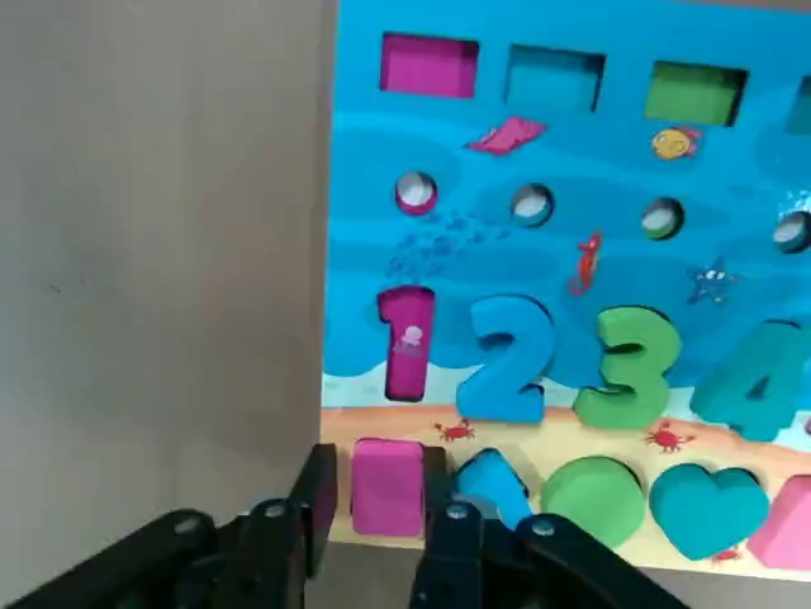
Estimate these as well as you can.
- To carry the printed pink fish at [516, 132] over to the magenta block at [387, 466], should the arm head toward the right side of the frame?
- No.
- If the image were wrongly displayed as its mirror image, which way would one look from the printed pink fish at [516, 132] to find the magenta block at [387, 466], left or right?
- Right.
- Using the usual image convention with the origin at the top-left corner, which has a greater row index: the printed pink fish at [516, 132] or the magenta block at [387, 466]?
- The magenta block.
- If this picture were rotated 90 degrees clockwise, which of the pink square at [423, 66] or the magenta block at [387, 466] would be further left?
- The magenta block.
